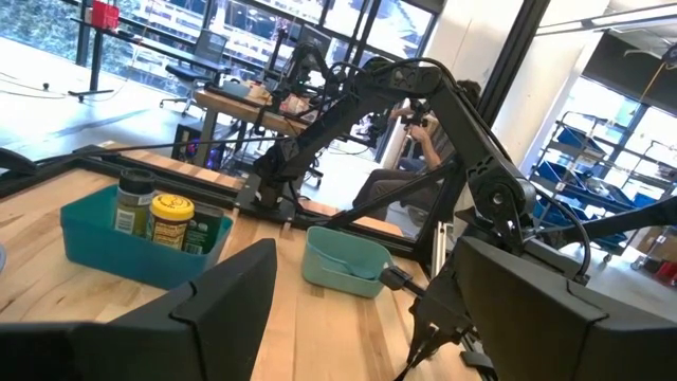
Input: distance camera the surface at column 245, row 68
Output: approx. 3.62m
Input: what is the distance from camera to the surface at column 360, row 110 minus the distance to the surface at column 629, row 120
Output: approx. -3.37m
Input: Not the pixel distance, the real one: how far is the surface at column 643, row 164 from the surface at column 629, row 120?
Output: approx. 0.54m
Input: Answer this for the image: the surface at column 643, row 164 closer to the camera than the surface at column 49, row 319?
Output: no
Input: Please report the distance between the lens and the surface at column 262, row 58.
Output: approx. 3.57m
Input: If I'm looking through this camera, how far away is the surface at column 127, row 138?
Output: approx. 3.03m
